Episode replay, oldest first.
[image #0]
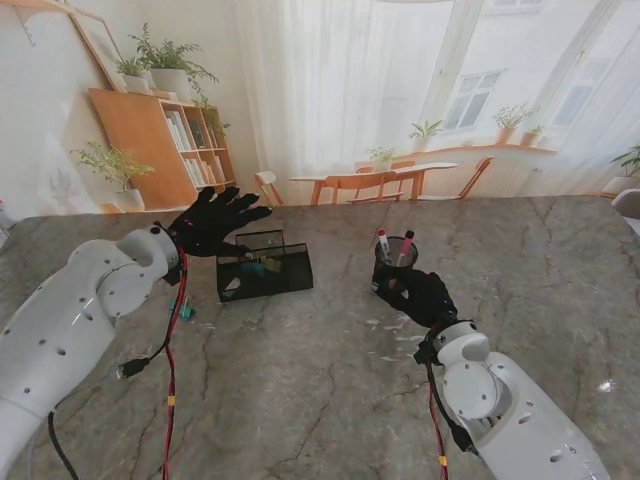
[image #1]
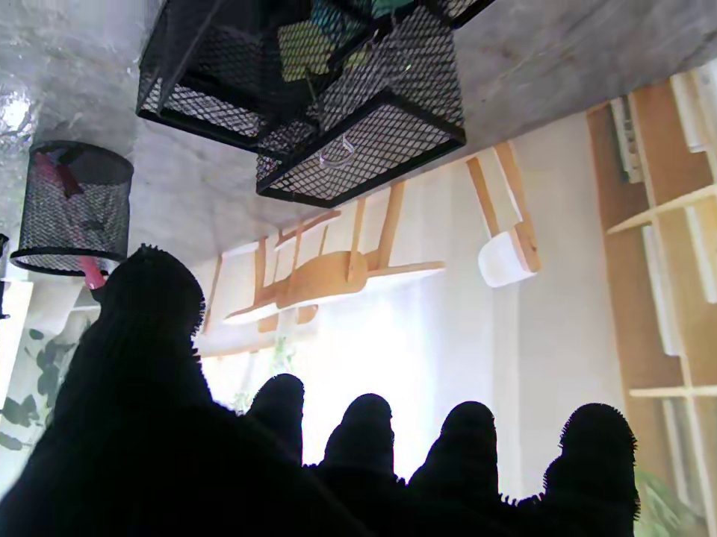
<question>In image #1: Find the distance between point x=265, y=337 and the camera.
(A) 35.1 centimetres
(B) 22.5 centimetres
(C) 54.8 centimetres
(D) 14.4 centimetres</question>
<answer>(C)</answer>
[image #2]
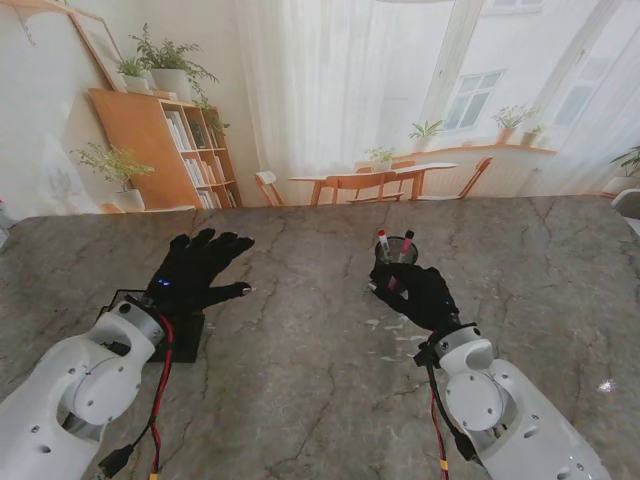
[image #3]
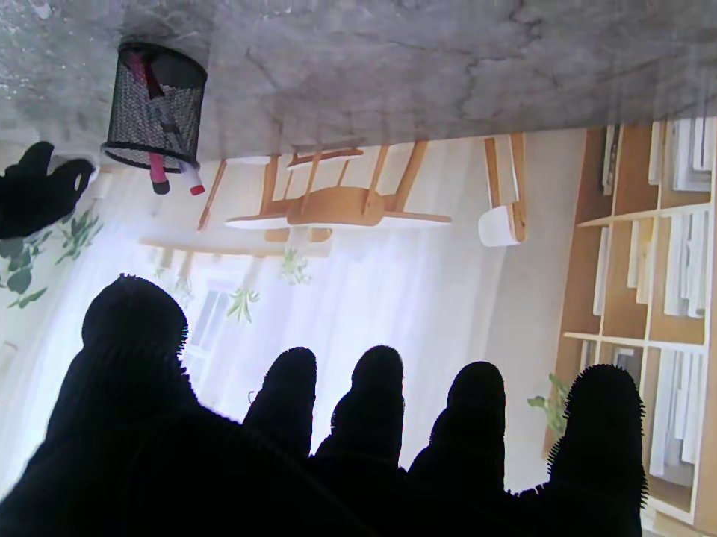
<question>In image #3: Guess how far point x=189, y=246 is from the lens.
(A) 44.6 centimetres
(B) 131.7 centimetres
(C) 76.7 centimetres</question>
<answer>(C)</answer>
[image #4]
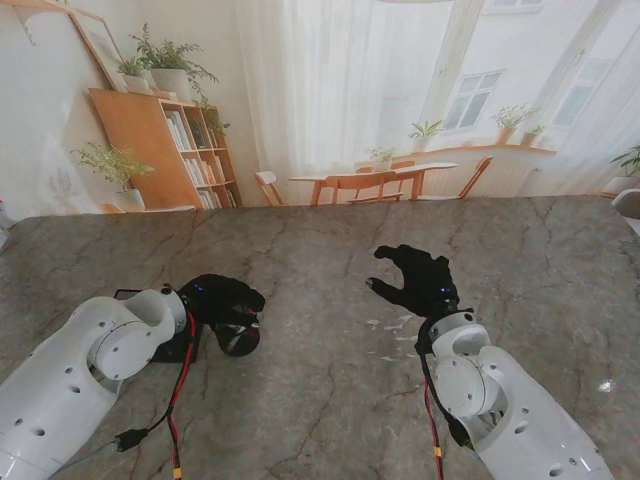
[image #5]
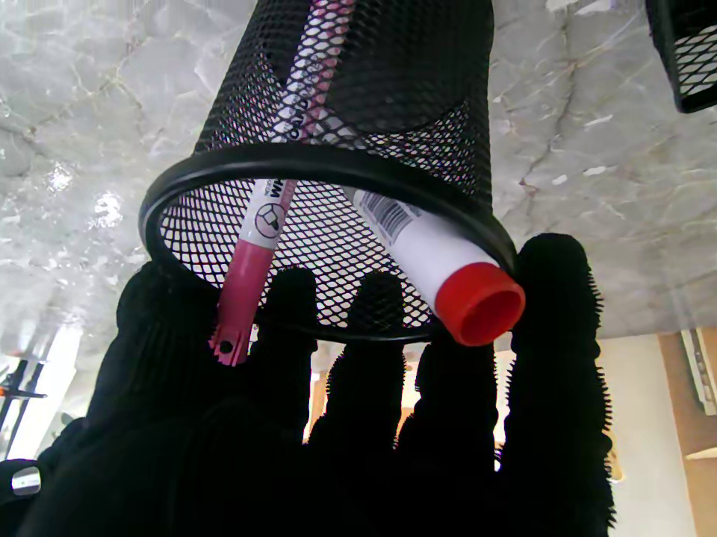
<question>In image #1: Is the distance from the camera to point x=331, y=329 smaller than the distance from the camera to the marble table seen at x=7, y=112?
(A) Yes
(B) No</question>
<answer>(B)</answer>
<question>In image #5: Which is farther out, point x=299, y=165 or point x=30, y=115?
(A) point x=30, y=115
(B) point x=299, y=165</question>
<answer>(A)</answer>
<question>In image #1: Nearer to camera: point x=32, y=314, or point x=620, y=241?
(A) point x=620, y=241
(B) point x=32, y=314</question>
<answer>(A)</answer>
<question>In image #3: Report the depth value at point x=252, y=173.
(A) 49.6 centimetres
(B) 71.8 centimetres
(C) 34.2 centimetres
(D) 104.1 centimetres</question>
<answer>(B)</answer>
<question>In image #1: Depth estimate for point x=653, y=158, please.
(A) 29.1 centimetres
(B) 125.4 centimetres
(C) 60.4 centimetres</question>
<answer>(A)</answer>
